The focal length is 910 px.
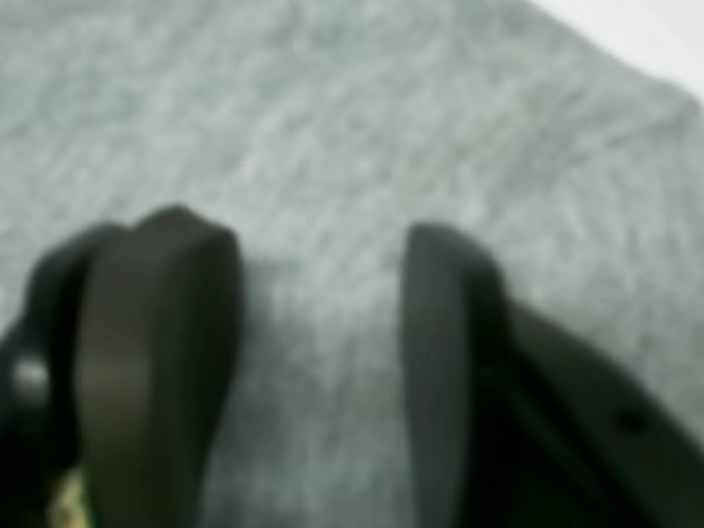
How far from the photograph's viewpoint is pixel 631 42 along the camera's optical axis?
0.122 metres

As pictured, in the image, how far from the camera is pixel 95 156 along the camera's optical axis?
12.3 centimetres

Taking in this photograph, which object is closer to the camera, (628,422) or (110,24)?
(628,422)

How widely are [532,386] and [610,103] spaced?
0.150ft

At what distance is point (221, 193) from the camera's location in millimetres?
119

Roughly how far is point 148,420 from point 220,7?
0.235 ft

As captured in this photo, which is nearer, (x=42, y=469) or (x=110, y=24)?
(x=42, y=469)

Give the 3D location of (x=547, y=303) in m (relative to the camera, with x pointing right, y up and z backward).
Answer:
(0.023, -0.005, -0.108)

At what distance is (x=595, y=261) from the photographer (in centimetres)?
10.8

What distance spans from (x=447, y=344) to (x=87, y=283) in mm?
34

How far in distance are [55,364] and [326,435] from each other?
4.1 centimetres

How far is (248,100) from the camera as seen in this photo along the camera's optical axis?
12.2 centimetres

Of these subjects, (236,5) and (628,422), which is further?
(236,5)

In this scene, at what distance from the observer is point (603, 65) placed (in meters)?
0.115

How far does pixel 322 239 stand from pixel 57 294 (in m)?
0.042

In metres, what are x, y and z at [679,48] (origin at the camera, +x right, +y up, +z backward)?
(0.041, 0.027, -0.121)

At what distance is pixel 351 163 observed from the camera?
0.117 meters

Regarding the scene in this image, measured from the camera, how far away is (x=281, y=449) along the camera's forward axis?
108 millimetres

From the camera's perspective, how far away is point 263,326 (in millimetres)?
112

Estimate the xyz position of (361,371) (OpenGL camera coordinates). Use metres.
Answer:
(0.001, -0.013, -0.109)

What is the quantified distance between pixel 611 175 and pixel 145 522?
6.8cm
